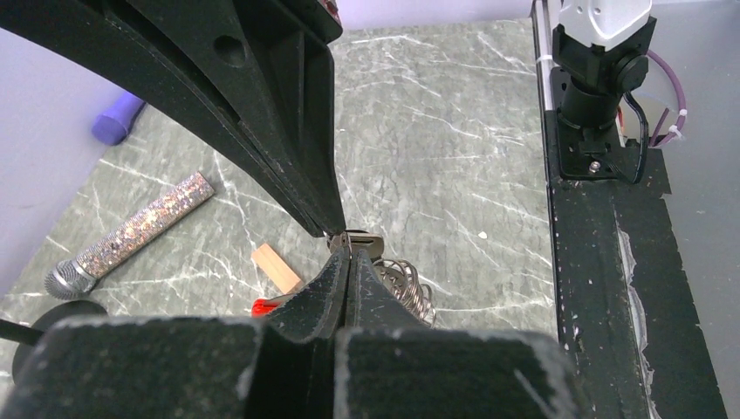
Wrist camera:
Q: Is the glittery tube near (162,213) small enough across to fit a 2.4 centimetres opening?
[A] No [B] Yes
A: [A]
